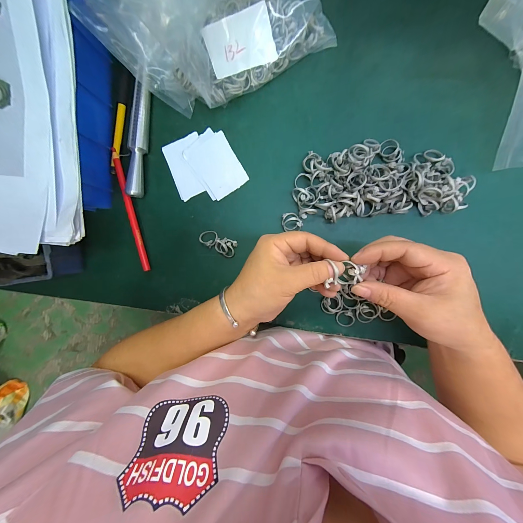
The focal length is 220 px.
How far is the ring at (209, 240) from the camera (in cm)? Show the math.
Edge pixels: (198, 238), (218, 238)
True span ≈ 2.6 cm
Span in the image = 218 − 198 = 20 px
Distance = focal length × true span ÷ span in the image = 220 × 2.6 ÷ 20 = 28.6 cm
